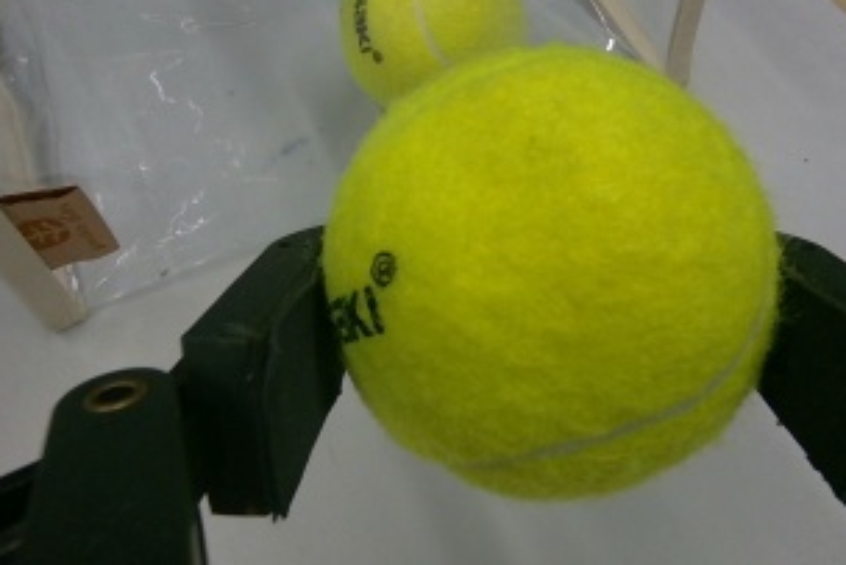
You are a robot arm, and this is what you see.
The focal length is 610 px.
In this photo, of the yellow tennis ball at pixel (x=549, y=254) and the brown tag, the more distant one is the brown tag.
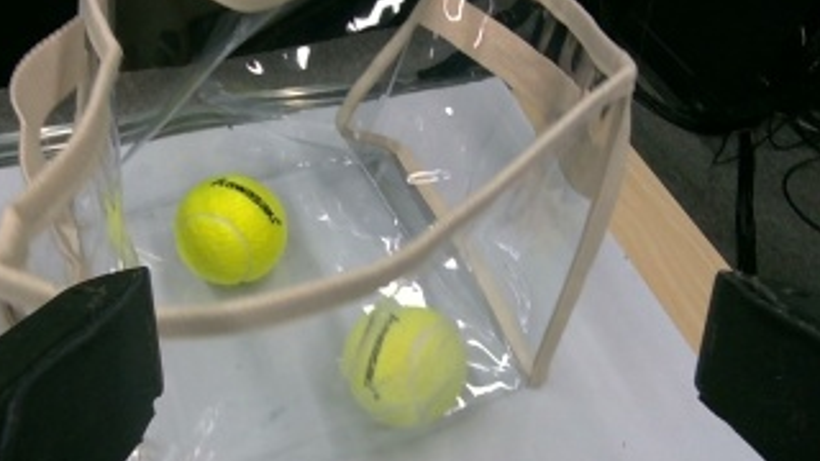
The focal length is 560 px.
In this photo, of the yellow tennis ball at pixel (x=231, y=218) and the bag at pixel (x=429, y=131), the more distant one is the bag.
